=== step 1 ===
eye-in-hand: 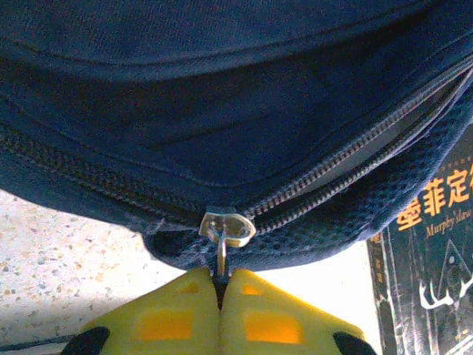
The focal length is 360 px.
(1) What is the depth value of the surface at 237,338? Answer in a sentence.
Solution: The depth is 6.3 cm.
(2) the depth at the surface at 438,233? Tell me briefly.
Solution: Looks like 28.1 cm.
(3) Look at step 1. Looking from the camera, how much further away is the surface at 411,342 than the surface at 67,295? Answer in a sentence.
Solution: It's 11.6 cm deeper.
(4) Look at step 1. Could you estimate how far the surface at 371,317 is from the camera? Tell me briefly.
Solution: 27.1 cm from the camera.
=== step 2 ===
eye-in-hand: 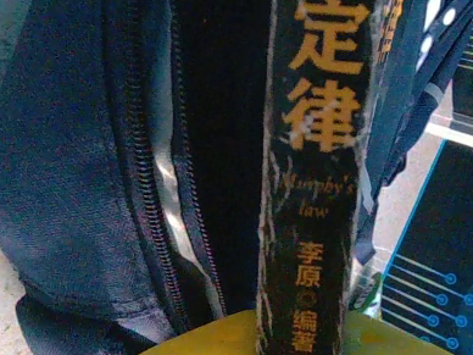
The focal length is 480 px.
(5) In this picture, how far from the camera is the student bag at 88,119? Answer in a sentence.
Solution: It's 12.2 cm away.
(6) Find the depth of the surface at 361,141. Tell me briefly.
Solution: Close to 5.9 cm.
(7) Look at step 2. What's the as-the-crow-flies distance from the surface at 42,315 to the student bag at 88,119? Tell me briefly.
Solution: Estimated: 7.4 cm.
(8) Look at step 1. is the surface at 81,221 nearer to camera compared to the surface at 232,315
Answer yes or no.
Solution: no
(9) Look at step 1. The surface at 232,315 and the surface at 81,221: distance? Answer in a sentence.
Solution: It's about 11.9 cm.
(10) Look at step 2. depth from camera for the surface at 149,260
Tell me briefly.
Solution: Roughly 13.6 cm.
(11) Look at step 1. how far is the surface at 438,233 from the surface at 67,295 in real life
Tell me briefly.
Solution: Just about 26.2 cm.
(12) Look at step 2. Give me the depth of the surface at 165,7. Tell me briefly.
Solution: Roughly 11.3 cm from the viewpoint.
